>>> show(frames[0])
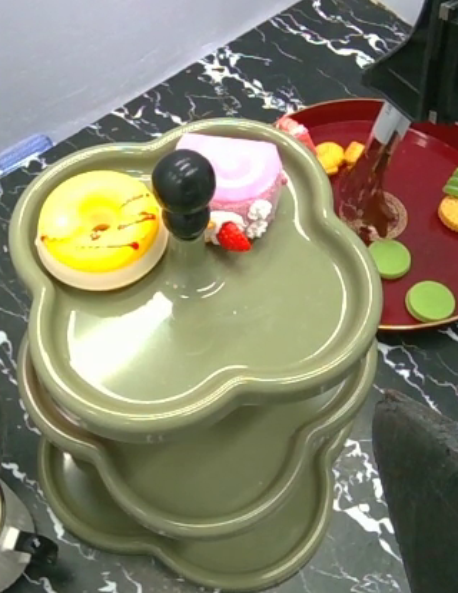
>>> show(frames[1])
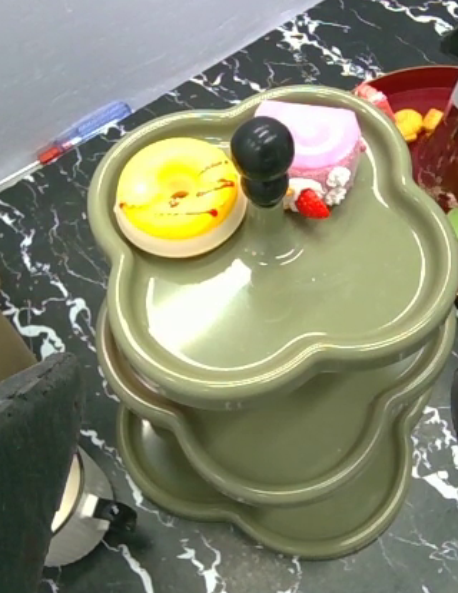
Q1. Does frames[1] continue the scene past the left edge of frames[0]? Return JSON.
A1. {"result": "yes"}

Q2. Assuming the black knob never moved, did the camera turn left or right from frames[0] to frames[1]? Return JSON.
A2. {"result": "left"}

